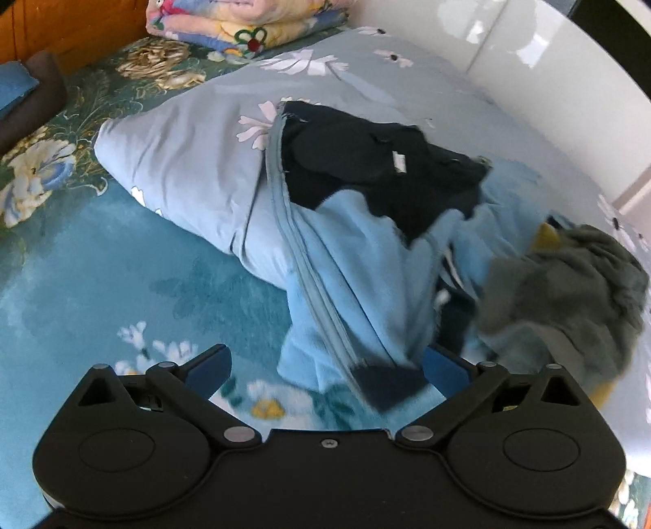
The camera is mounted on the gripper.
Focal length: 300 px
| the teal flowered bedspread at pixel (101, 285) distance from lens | 0.268 metres. |
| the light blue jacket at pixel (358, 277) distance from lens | 0.229 metres. |
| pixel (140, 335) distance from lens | 0.259 metres. |
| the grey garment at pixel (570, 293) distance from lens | 0.242 metres. |
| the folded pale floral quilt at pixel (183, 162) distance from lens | 0.303 metres. |
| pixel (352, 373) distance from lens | 0.214 metres. |
